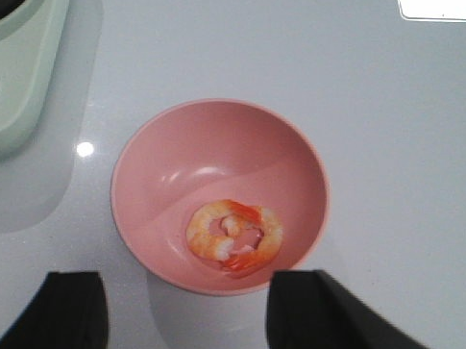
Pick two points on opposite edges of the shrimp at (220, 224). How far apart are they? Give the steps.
Actual span ≈ 4.7 cm
Opposite edges: (195, 254), (239, 203)
Span in the image = sqrt((239 - 195)^2 + (254 - 203)^2) = 67 px
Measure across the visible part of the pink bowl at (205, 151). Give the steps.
Actual span ≈ 13.2 cm
Opposite edges: (134, 254), (303, 137)
Span in the image = sqrt((303 - 134)^2 + (254 - 137)^2) = 206 px
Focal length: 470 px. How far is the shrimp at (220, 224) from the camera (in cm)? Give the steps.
Depth = focal length * actual span / span in the image = 470 * 4.7 / 67 = 33.0 cm
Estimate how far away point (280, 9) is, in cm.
44.4
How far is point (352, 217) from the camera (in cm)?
34.4
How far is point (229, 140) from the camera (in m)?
0.34
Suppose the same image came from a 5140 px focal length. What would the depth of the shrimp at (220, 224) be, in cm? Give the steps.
Depth = focal length * actual span / span in the image = 5140 * 4.7 / 67 = 360.6 cm
